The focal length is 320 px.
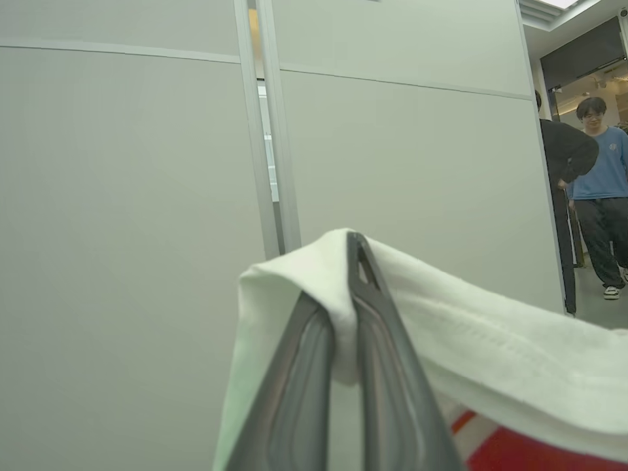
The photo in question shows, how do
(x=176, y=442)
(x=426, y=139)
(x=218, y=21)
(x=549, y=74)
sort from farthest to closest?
(x=549, y=74) → (x=426, y=139) → (x=218, y=21) → (x=176, y=442)

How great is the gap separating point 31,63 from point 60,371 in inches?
21.65

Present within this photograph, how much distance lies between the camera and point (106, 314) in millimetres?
594

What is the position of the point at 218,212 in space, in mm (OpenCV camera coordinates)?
(-196, -49, 674)

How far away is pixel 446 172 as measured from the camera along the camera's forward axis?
2.954 feet

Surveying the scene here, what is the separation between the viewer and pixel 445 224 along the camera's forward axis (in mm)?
887

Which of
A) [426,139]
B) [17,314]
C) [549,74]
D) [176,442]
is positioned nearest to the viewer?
[17,314]

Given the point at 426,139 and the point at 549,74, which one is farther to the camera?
the point at 549,74

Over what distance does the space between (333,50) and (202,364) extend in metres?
0.788

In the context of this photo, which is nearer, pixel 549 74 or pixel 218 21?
pixel 218 21

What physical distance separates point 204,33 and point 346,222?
0.521 meters

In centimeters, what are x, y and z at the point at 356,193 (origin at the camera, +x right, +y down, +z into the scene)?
(11.0, -10.7, 79.3)

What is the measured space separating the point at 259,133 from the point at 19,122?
1.396 ft

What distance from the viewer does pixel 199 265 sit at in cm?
65.6

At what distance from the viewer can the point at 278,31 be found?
0.733m

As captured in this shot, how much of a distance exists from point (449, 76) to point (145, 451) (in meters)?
1.195

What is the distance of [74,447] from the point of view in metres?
0.557

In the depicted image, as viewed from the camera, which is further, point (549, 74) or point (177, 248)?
point (549, 74)

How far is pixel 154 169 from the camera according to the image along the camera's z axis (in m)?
0.636

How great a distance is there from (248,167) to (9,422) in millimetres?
603

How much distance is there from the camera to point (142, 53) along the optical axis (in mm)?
635

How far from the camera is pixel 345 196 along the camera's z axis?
0.781 metres

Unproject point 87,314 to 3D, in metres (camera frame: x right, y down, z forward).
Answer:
(-0.399, 0.139, 0.583)
